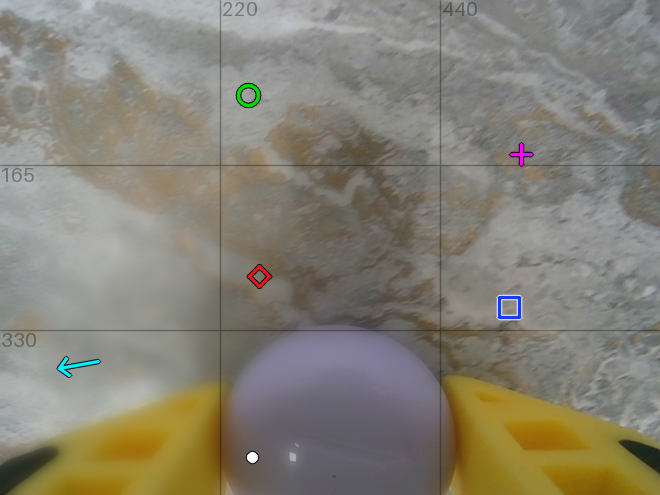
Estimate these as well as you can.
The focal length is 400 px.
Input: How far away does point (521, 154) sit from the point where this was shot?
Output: From the lens, point (521, 154) is about 3.3 in away.
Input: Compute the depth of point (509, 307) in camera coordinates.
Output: Along the camera's viewing axis, point (509, 307) is 3.5 in out.
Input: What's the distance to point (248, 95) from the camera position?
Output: Point (248, 95) has a depth from the camera of 3.3 in.
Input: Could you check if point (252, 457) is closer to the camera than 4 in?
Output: Yes.
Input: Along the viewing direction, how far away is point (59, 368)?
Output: The z-distance from the camera to point (59, 368) is 3.9 in.
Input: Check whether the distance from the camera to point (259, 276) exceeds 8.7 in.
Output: No.
